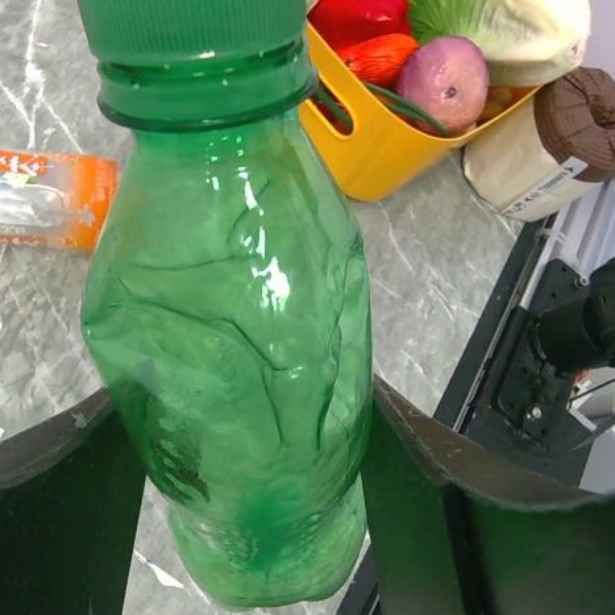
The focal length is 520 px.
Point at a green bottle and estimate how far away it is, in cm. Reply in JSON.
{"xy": [225, 312], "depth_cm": 8.0}
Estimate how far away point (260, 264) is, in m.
0.082
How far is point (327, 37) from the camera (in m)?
0.472
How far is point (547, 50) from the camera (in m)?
0.415
